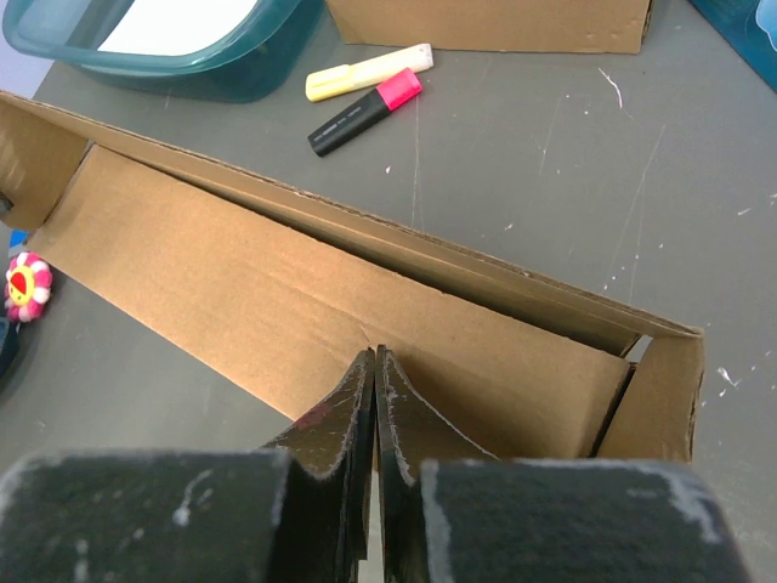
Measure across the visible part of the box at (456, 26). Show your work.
Real span ~ 25.6 cm
Opposite edges: (338, 26), (647, 26)
Apparent span = 647 - 338 = 309 px
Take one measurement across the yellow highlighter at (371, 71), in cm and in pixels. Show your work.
Real span ~ 11.6 cm
Opposite edges: (305, 90), (432, 54)
Apparent span = sqrt((432 - 305)**2 + (90 - 54)**2) = 132 px
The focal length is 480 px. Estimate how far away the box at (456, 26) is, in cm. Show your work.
Distance from the camera = focal length * real span / apparent span = 480 * 25.6 / 309 = 39.8 cm
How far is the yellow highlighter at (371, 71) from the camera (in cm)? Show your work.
Distance from the camera = focal length * real span / apparent span = 480 * 11.6 / 132 = 42.2 cm
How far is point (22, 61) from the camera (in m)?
0.596
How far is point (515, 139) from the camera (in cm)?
36.4
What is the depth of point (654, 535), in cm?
3.1
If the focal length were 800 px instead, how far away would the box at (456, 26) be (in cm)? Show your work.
Distance from the camera = focal length * real span / apparent span = 800 * 25.6 / 309 = 66.3 cm
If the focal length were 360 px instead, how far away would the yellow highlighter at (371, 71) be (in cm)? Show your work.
Distance from the camera = focal length * real span / apparent span = 360 * 11.6 / 132 = 31.6 cm
